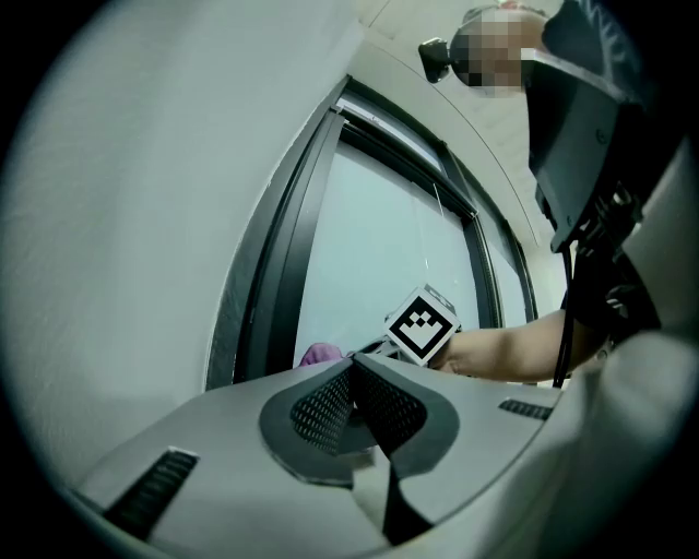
[request] Distance between the spot at 225,250 and the spot at 416,211 please
[centimeters] Digits only.
[reply] 62.0
[request] The spot at 435,144: more than 60 cm from the lens or not?
[reply] Yes.
[request] What's the 3D distance the spot at 340,300 to the spot at 435,144? [centimeters] Digits only.
[reply] 159.7
[request] how far away is the spot at 416,211 from the camera in this shot
[centimeters] Digits only.
[reply] 58.4
[request] Taking depth into account, what's the distance between the spot at 454,206 and the spot at 473,158? [centimeters] Digits only.
[reply] 113.9
